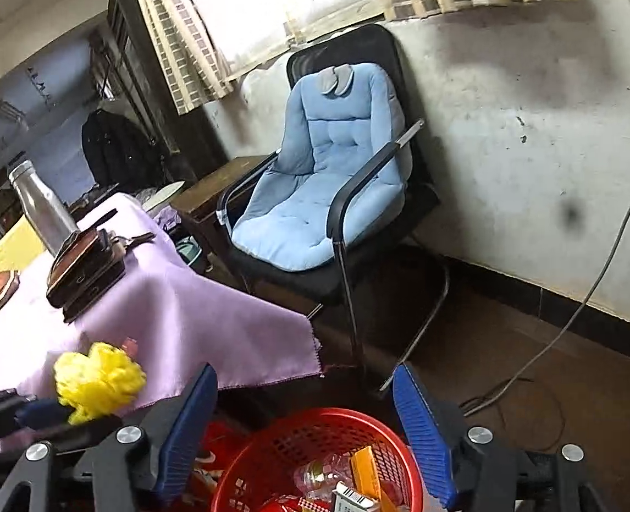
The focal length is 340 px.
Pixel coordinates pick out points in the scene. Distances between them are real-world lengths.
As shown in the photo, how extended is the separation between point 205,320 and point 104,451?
210 millimetres

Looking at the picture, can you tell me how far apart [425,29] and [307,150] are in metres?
0.546

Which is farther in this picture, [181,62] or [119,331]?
[181,62]

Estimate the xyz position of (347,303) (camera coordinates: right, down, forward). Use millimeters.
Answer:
(67, 99, 693)

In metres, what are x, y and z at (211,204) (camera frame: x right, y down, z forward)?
(-0.457, -0.234, 1.440)

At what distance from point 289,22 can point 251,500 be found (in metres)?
1.164

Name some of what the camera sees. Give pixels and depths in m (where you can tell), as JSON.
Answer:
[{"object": "blue-cushioned chair", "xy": [333, 182]}, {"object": "steel bottle", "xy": [41, 207], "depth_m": 0.422}, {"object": "foam net", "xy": [99, 380]}, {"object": "orange box", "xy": [369, 474], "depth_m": 0.280}]

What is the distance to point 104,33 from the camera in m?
1.842

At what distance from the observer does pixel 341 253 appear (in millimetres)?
644

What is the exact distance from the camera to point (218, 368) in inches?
10.31

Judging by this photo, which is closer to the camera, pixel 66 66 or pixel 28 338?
pixel 28 338

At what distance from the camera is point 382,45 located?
728 mm

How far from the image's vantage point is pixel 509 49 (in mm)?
518

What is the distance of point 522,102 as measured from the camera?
0.578 meters

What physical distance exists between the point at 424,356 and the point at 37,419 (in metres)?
1.002

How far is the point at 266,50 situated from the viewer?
113.8 cm

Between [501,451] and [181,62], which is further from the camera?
[181,62]

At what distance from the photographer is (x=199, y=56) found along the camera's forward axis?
1245 mm
